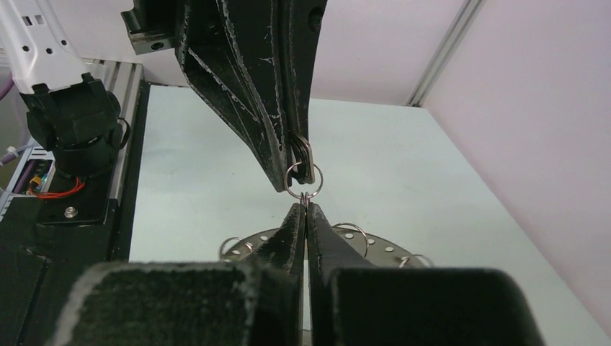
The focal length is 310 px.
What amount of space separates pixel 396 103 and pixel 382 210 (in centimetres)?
47.9

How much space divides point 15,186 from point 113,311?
532mm

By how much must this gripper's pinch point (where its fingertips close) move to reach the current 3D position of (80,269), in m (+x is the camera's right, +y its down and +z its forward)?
(-0.266, 0.095, 0.209)

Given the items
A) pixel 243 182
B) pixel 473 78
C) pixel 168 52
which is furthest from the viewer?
pixel 473 78

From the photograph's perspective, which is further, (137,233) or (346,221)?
(346,221)

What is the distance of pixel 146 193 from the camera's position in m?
0.456

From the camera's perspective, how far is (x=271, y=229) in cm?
46.7

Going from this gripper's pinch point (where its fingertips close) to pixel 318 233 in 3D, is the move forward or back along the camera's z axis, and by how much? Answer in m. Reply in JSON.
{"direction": "back", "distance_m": 0.048}

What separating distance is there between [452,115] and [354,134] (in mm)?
293

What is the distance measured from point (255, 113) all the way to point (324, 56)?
2.201 feet

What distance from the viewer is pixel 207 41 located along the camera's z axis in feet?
0.444

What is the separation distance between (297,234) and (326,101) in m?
0.690

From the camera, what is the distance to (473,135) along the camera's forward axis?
2.426 feet

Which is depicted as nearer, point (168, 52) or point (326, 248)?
point (326, 248)

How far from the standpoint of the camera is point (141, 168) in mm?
485

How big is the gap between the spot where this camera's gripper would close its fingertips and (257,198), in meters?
0.364

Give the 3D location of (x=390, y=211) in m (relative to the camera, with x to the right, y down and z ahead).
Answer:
(0.149, 0.067, 0.562)

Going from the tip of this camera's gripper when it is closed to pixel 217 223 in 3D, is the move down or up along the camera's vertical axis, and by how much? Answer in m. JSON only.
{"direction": "down", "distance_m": 0.055}

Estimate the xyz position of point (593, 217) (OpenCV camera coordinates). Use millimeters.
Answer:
(482, 73, 519)

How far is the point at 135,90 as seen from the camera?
0.602 metres

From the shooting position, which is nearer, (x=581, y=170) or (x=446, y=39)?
(x=581, y=170)

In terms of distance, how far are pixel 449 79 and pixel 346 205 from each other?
0.500 meters

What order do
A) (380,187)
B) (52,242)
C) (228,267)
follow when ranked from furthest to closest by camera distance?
(380,187), (52,242), (228,267)

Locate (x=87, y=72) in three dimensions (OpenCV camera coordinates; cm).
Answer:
(-25.6, -11.8, 35.5)

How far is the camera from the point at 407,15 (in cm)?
72.6

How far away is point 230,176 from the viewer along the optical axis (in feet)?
1.708

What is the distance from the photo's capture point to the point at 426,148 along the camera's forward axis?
2.403 feet
